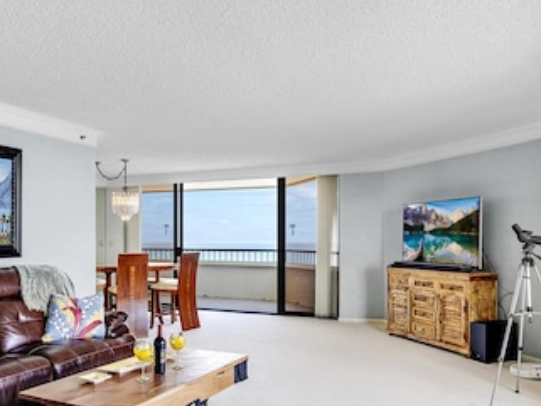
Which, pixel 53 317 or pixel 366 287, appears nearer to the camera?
pixel 53 317

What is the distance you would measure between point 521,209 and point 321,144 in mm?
2276

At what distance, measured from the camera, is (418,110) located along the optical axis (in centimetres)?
452

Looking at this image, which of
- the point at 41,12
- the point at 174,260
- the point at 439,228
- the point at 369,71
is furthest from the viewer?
the point at 174,260

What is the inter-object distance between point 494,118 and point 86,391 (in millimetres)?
4238

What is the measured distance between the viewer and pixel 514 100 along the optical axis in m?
4.22

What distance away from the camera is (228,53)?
3.13 m

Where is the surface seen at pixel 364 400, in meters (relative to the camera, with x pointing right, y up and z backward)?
(0.72, -1.50, -3.69)

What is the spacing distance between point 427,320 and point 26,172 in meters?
4.44

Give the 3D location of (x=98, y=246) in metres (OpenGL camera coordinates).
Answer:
(-3.15, -0.82, -9.05)

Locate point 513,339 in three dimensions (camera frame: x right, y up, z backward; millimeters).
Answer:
(2452, -1391, -5005)

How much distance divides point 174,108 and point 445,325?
11.8ft

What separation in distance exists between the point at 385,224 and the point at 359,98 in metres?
3.31

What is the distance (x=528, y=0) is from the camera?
98.5 inches

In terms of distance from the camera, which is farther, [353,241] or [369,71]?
[353,241]

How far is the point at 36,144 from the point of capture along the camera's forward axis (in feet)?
15.3

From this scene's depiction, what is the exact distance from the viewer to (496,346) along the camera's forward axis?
491 centimetres

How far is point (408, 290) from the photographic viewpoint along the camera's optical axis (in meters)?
5.93

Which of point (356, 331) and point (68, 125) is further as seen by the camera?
point (356, 331)

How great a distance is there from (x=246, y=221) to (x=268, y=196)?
27.3 inches

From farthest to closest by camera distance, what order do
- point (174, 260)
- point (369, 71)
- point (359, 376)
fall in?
point (174, 260) → point (359, 376) → point (369, 71)

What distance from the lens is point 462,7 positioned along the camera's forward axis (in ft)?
8.41

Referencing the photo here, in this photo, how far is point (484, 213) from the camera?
5.72 m
